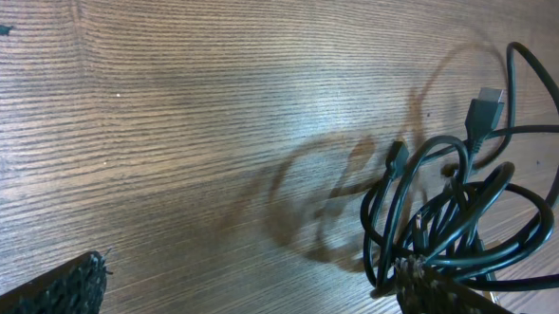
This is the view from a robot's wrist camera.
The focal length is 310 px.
how far do I still have to push forward to be even with the plug at x=481, y=128
Give it in meters. No need to be exact. -> about 0.19 m
Right or left: which way to slide the gripper toward the plug at x=481, y=128? -> right
